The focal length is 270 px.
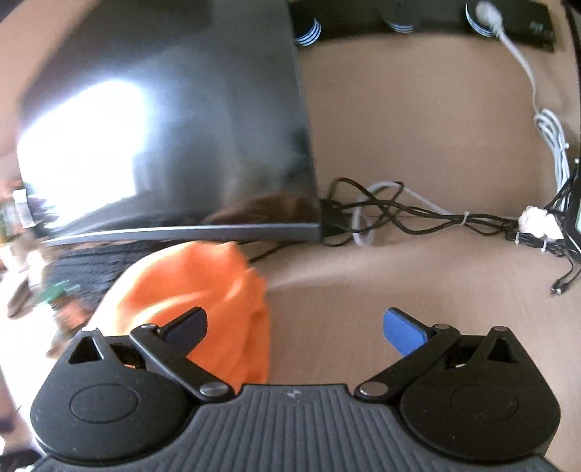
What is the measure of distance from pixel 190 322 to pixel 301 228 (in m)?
0.158

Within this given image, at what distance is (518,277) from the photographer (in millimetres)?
240

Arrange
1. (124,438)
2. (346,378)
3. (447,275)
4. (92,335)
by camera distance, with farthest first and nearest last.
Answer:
(447,275), (346,378), (92,335), (124,438)

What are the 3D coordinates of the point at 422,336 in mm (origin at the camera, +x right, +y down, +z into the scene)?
(46, 33, 88)

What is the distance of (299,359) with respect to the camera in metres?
0.229

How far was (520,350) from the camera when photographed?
0.061 meters

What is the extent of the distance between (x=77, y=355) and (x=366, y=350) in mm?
217

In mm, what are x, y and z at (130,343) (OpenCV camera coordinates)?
(-57, 34, 76)

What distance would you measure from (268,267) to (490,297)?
0.277 m

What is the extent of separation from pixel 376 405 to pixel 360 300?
9.23 inches

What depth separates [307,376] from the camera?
0.696ft

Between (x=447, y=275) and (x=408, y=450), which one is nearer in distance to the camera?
(x=408, y=450)

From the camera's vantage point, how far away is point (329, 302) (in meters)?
0.285

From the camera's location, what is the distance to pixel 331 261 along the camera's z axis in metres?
0.351

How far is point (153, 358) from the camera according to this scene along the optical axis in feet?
0.223

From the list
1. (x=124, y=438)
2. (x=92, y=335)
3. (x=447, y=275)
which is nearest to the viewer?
(x=124, y=438)

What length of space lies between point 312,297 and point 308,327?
0.142ft

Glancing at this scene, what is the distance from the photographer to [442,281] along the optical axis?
0.895ft

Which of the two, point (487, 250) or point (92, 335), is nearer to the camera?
point (92, 335)

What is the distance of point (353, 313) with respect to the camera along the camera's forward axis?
0.264m

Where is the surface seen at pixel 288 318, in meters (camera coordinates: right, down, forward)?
(-0.009, 0.076, 0.277)

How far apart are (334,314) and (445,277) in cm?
13.5
